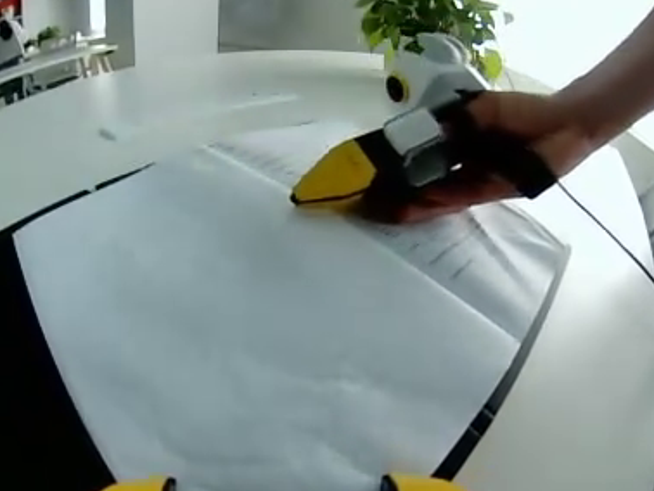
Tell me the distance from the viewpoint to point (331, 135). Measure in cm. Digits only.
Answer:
38.5
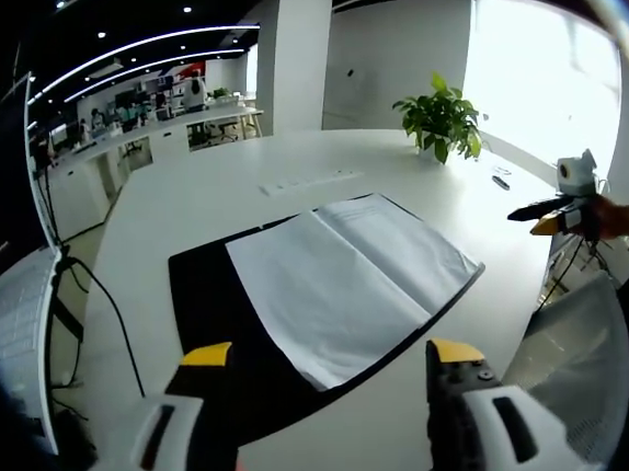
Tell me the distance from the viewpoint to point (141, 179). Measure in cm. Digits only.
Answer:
67.4
